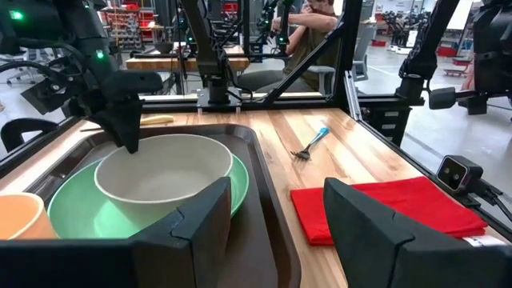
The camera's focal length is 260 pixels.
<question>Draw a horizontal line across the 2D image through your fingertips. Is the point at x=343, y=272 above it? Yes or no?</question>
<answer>No.</answer>
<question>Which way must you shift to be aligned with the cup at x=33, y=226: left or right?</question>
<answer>Left.</answer>
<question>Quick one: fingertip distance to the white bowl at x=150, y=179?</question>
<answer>13.6 inches.</answer>
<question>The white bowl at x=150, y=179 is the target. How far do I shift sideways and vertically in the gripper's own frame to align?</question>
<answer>7.1 inches left / 5.2 inches down.</answer>
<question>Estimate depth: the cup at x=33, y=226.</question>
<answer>8.6 inches.</answer>
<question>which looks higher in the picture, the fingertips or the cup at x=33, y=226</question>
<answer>The fingertips.</answer>
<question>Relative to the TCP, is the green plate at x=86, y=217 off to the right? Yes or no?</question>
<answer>No.</answer>
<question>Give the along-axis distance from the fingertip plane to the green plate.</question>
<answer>7.6 inches.</answer>
